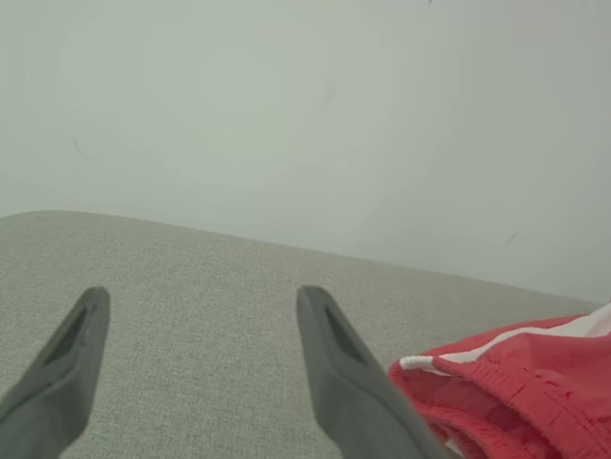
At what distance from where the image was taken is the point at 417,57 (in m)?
0.59

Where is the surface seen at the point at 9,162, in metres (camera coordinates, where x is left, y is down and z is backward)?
(0.421, -0.102, -0.610)

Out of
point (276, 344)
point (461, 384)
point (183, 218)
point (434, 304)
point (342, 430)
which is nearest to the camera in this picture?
point (342, 430)

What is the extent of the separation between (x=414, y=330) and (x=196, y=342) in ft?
0.54

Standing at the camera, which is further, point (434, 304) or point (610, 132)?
point (610, 132)

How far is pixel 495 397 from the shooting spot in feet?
0.74

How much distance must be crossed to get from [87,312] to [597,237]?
2.319 feet

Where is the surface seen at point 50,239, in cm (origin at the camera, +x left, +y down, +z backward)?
(23.2, 0.6, -39.4)

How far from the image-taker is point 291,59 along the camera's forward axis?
586 millimetres

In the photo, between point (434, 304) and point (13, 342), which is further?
point (434, 304)

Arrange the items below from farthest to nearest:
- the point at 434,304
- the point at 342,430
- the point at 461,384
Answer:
the point at 434,304 > the point at 461,384 > the point at 342,430

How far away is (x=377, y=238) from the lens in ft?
2.17

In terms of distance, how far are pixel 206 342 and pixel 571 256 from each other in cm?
55.4

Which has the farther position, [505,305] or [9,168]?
[9,168]

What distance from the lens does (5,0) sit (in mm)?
546

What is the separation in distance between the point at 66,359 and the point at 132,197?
59.8 centimetres

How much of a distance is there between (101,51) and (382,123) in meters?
0.36

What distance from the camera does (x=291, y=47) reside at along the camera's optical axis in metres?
0.58

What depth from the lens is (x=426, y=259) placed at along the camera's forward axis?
26.47 inches

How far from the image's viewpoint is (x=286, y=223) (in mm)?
651

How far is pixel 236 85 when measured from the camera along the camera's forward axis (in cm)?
59.2

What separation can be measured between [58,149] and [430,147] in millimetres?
486

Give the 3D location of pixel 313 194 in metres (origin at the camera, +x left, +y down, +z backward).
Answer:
(-0.009, -0.044, -0.639)
